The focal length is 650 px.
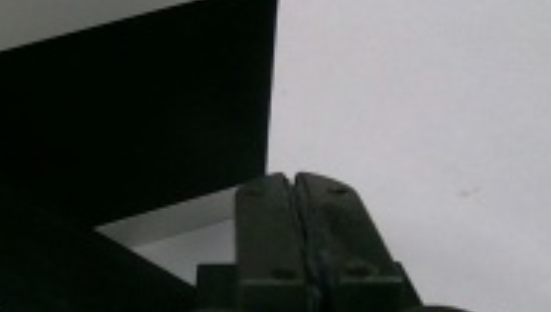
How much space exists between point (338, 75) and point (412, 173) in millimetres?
64

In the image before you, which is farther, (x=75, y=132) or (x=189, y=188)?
(x=189, y=188)

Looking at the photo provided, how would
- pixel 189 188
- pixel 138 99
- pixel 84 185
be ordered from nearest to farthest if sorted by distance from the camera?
pixel 138 99 → pixel 84 185 → pixel 189 188

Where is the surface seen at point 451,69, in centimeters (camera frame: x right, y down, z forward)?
(8.0, -4.0, 30.6)

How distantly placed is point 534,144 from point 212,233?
5.49 inches

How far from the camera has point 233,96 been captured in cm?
17.8

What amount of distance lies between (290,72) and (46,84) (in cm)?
17.0

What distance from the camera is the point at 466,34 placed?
32.2 centimetres

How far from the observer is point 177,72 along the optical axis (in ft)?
0.531

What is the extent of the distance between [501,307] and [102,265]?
0.170m

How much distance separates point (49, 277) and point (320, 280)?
47mm

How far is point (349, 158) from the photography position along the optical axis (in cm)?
27.2

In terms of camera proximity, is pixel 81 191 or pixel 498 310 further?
pixel 498 310

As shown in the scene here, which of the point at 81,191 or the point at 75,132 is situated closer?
the point at 75,132

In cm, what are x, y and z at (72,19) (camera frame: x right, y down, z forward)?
(-4.4, -2.9, 13.7)

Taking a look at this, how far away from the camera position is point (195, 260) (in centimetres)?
23.6

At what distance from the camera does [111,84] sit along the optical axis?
0.157m

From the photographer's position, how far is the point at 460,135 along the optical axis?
280 millimetres

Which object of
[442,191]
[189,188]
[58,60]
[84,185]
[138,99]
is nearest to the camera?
[58,60]

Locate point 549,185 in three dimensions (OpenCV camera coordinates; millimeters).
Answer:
(107, 12, 261)

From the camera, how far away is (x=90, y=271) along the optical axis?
99mm

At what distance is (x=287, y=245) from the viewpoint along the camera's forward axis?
0.086m

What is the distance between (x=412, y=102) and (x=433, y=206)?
57 mm
